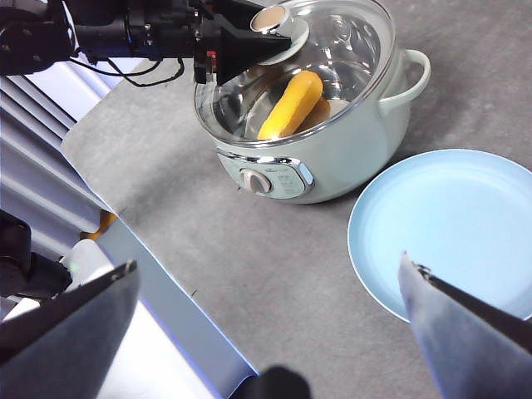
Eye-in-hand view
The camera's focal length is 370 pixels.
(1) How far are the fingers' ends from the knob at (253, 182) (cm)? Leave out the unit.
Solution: 27.8
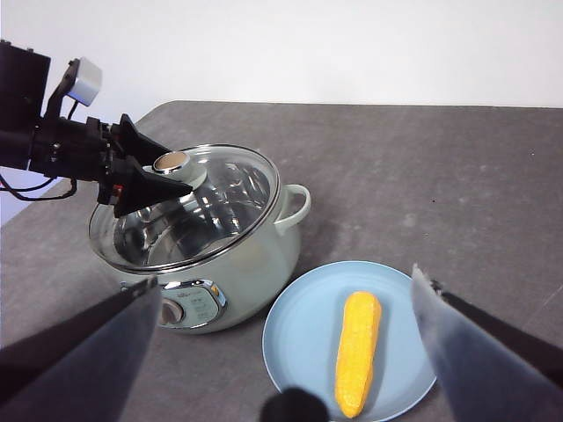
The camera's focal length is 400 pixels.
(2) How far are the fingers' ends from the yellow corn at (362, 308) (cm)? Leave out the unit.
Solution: 32.2
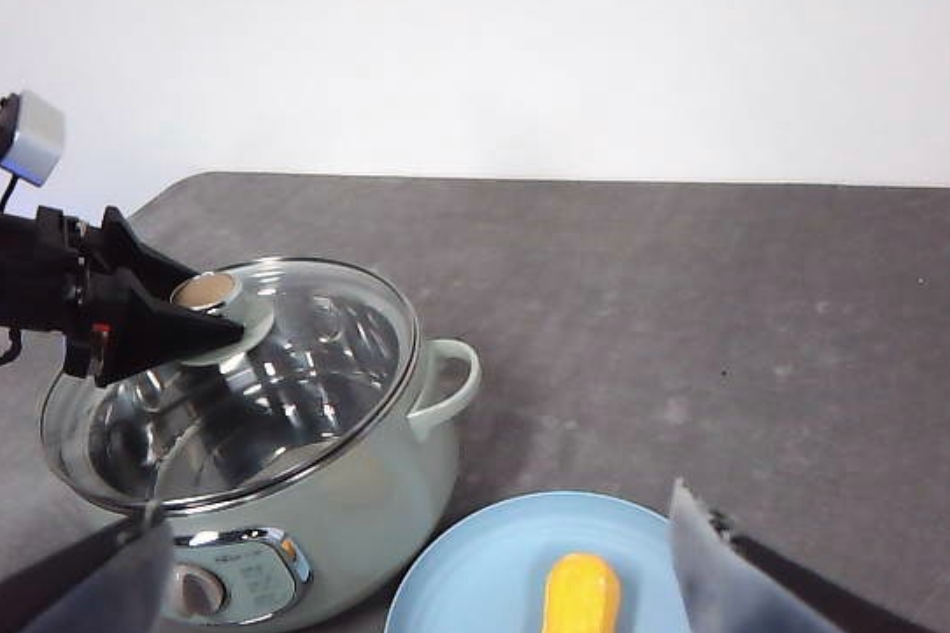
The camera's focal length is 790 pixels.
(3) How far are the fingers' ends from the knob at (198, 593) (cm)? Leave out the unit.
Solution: 32.7
